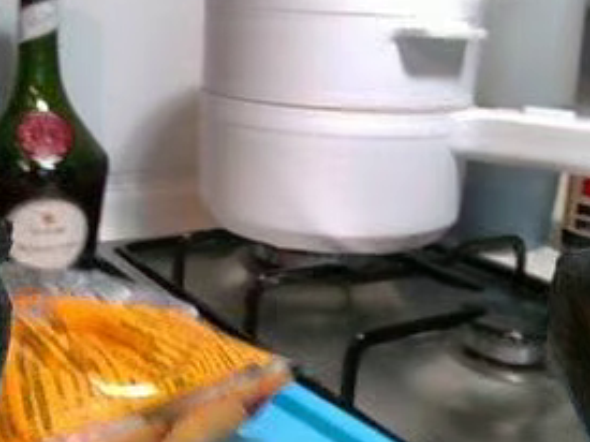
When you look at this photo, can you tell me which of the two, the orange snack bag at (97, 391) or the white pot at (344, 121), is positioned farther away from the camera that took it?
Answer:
the white pot
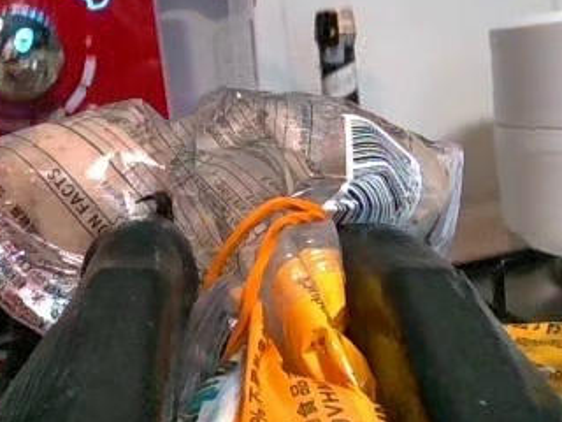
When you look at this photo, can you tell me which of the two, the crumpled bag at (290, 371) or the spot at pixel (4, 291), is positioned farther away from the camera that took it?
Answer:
the spot at pixel (4, 291)
